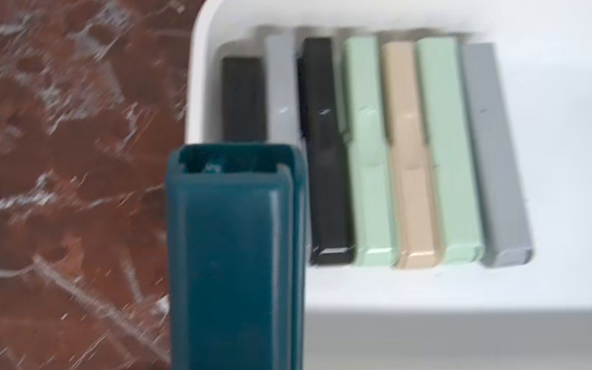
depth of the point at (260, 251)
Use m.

0.08 m, roughly.

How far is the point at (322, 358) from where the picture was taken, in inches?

13 in from the camera.

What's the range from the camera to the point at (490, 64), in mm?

353 mm.

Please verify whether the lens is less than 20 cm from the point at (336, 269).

no

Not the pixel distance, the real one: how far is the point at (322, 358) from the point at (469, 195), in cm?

Roughly 14 cm.

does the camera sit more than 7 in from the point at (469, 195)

yes

